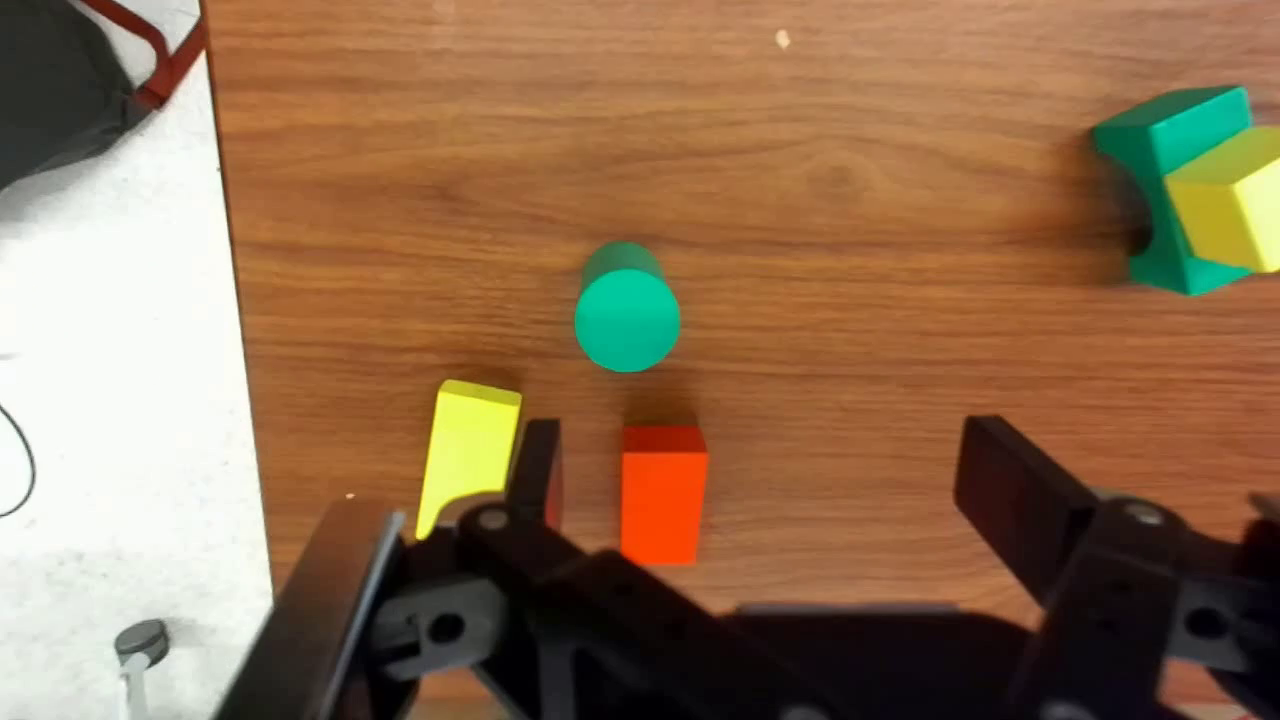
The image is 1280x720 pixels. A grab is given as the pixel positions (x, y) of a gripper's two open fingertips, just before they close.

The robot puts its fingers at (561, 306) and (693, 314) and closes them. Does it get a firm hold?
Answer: Yes

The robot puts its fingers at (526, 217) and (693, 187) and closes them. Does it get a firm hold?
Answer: No

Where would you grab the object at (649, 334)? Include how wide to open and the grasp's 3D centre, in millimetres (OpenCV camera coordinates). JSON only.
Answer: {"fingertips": [[548, 303], [706, 299]], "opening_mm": 53, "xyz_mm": [-4, -20, 244]}

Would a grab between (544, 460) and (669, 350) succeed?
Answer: No

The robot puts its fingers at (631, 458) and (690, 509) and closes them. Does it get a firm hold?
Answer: No

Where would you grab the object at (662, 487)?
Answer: [[591, 480], [725, 487]]

